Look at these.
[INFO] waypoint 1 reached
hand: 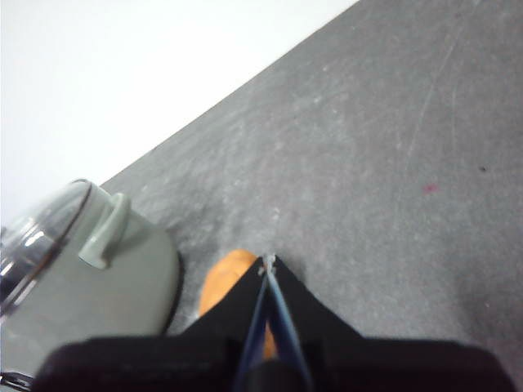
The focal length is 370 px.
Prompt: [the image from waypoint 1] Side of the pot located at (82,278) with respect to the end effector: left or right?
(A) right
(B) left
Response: (B)

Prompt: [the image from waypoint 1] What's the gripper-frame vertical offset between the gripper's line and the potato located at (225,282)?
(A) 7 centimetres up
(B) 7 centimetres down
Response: (B)

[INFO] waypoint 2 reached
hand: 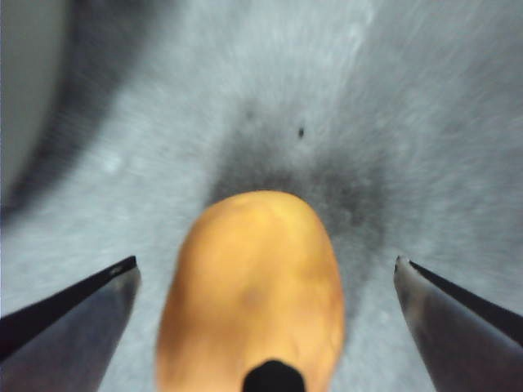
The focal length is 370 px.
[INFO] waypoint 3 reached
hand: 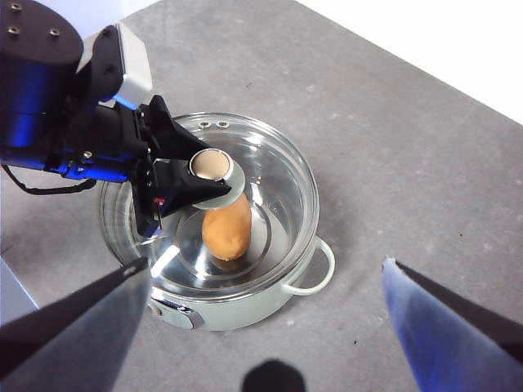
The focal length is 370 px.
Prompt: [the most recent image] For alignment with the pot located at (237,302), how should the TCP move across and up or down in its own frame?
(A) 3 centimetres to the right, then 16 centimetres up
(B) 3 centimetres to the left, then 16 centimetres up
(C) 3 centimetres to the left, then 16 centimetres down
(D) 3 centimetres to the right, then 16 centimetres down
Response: (C)

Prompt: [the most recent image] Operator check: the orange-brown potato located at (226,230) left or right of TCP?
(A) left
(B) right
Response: (A)

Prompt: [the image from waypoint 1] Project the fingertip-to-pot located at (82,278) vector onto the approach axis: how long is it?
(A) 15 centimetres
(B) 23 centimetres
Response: (A)

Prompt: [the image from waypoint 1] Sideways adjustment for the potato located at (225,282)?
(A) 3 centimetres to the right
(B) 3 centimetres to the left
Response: (B)

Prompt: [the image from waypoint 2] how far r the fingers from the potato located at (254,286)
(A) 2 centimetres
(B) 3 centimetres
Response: (B)

